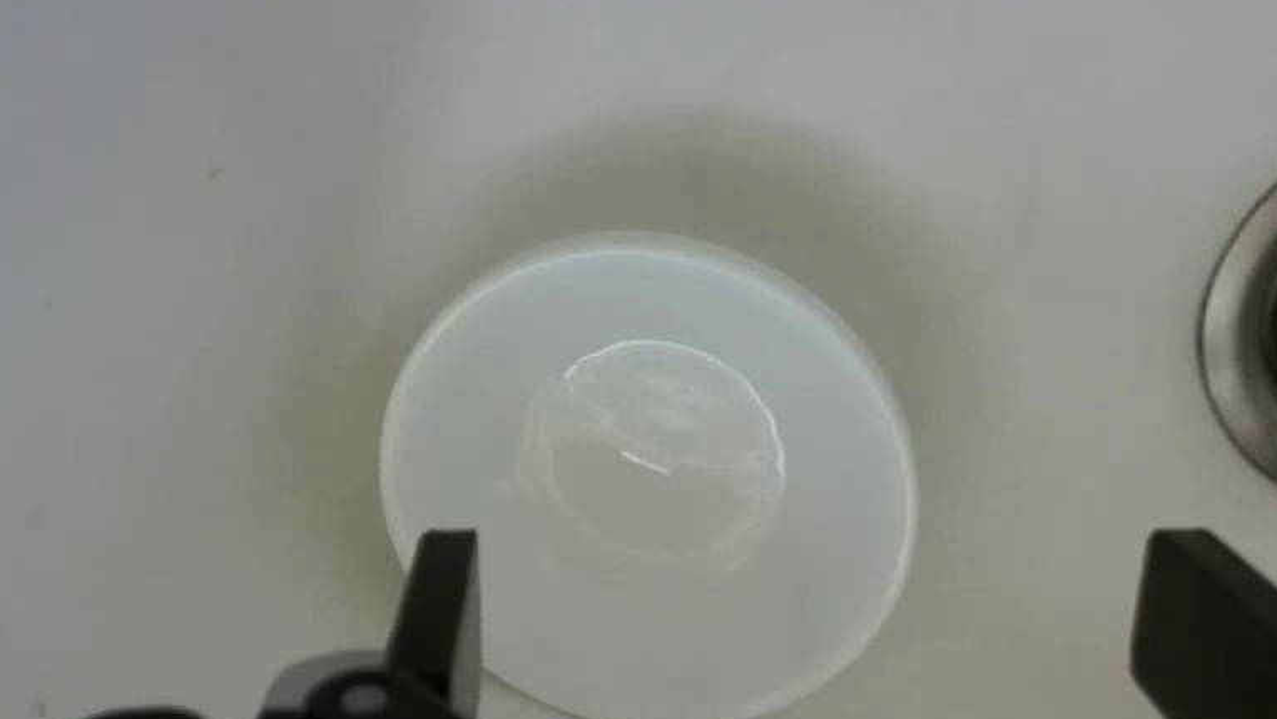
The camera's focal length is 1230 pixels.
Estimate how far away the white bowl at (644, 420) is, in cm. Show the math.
True size ~ 13.9 cm
Opposite edges: (493, 273), (815, 686)
Size in pixels = sqrt((815 - 493)**2 + (686 - 273)**2) = 524 px
Distance = focal length * true size / size in pixels = 1230 * 13.9 / 524 = 32.6 cm
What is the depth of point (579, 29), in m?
0.294
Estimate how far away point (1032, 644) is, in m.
0.340
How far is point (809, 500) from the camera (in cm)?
31.8
